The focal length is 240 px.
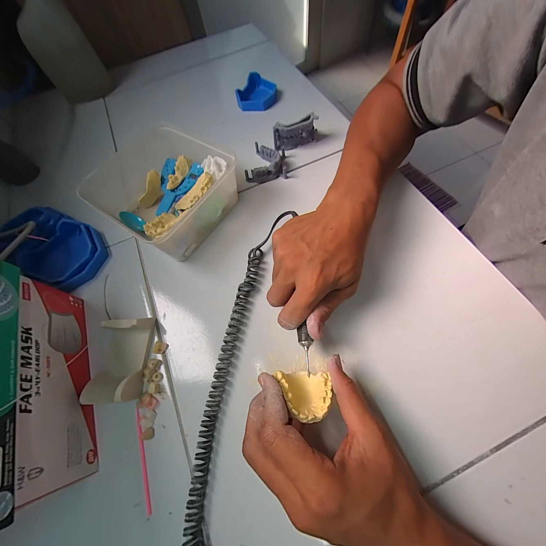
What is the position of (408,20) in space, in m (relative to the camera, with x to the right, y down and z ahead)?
(0.727, -1.352, 1.281)

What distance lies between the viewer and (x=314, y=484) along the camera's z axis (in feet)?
0.507

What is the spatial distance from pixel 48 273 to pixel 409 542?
45.3 cm

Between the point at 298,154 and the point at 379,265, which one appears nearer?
the point at 379,265

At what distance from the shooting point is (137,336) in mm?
286

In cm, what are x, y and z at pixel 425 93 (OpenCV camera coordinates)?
(17.7, -20.9, 27.9)

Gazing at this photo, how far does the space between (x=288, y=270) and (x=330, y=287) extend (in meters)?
0.043

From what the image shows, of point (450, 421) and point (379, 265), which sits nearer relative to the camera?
point (450, 421)

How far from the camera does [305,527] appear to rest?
0.160 m

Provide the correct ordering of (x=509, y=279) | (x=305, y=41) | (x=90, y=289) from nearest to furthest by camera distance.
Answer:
(x=509, y=279)
(x=90, y=289)
(x=305, y=41)

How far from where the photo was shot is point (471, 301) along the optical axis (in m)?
0.278

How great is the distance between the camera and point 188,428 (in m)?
0.249

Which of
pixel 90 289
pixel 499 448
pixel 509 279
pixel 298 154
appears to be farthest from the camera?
pixel 298 154

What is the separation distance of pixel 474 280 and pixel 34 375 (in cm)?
46.9

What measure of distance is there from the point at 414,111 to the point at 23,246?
54.0 centimetres

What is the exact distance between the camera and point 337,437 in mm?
230

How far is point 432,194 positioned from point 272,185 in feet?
3.813

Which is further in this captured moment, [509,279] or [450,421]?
[509,279]

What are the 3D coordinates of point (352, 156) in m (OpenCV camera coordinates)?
(0.095, -0.139, 0.285)

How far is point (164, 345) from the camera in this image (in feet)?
0.938

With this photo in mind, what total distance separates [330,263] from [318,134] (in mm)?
288

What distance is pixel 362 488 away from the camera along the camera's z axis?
15.9cm

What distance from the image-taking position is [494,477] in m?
0.212
